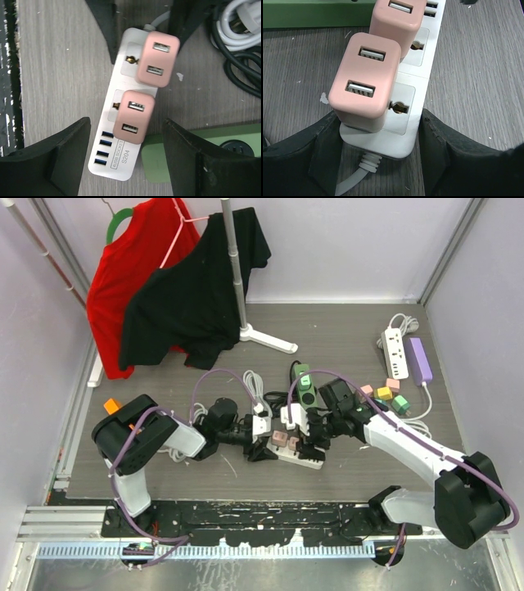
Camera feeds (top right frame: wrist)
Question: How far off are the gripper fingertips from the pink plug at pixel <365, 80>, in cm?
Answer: roughly 6.8 cm

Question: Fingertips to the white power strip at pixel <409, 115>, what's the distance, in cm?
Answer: roughly 3.4 cm

